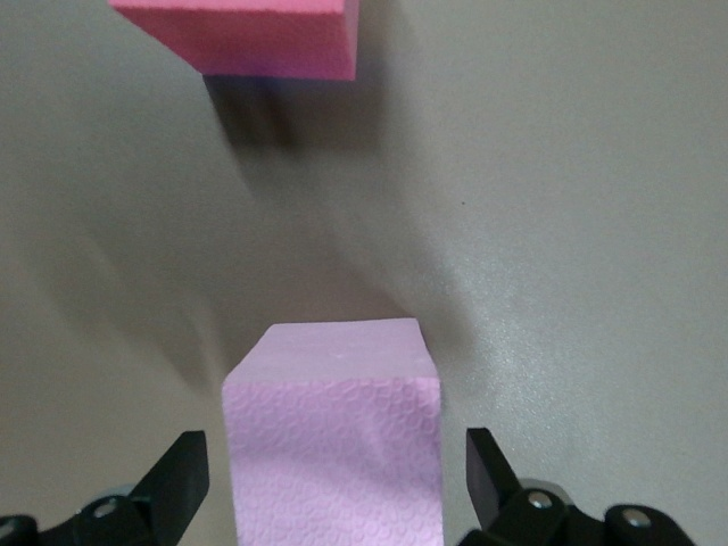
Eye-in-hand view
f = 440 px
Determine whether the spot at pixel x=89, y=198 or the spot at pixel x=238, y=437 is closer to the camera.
the spot at pixel x=238, y=437
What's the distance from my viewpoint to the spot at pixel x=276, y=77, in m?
0.168 m
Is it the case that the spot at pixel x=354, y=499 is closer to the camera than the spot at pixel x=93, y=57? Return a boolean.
true
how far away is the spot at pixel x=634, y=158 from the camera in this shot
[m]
0.168 m
